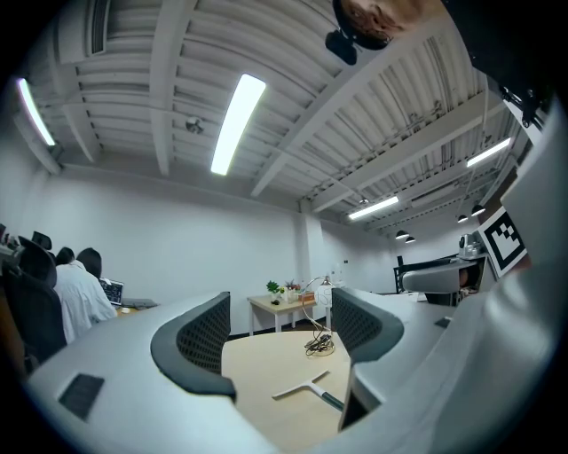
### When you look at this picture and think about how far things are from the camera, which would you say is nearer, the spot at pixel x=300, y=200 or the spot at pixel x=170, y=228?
spot at pixel x=170, y=228

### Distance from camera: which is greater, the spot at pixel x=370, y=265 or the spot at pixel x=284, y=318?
spot at pixel x=370, y=265

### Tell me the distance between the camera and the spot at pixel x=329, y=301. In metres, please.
0.57

